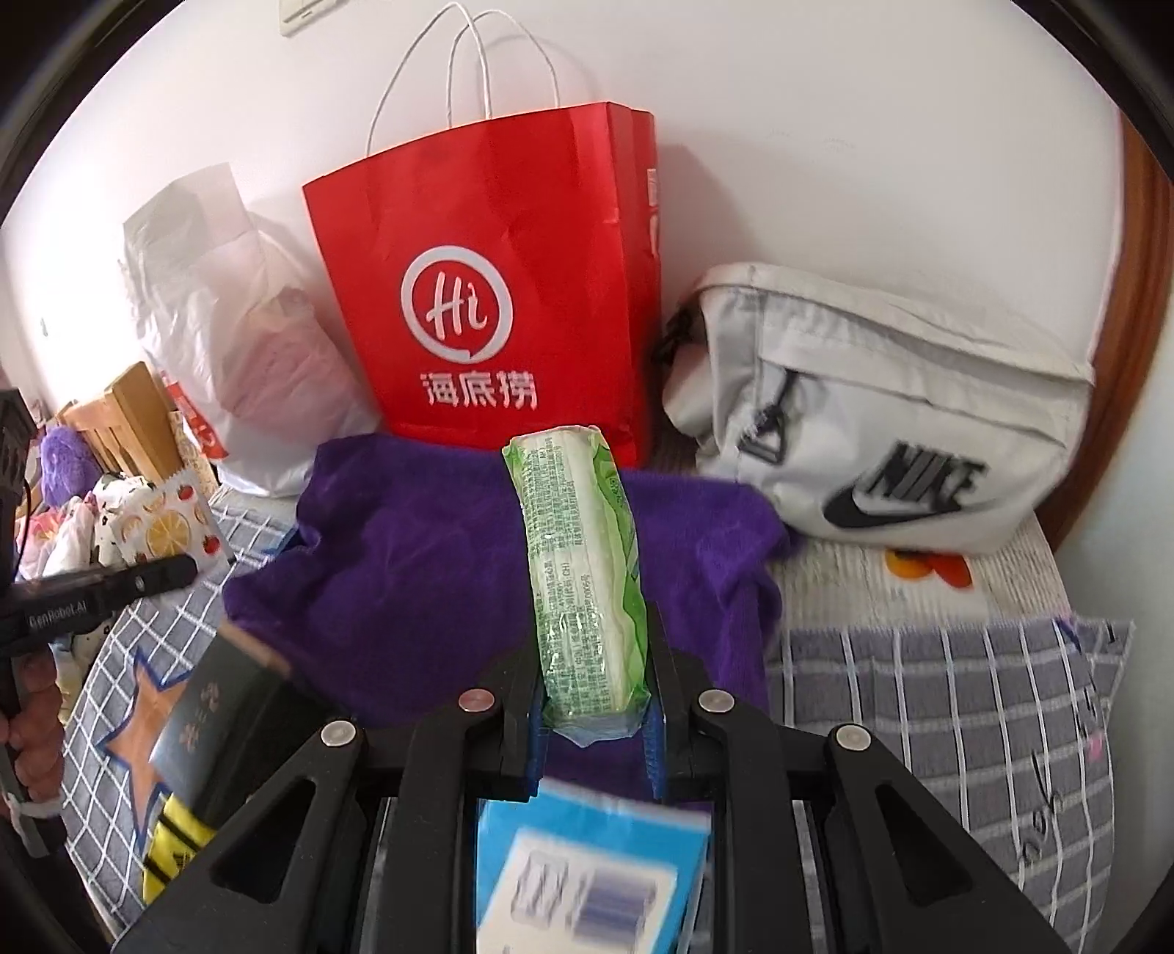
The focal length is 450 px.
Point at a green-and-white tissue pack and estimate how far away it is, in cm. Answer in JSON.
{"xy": [582, 557], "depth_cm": 9.7}
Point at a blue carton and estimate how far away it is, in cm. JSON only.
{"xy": [594, 865], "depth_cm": 12.7}
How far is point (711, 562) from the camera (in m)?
0.276
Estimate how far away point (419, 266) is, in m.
0.247
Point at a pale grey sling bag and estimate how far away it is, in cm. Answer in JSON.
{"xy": [880, 410], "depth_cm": 22.9}
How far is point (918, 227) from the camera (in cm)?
24.5
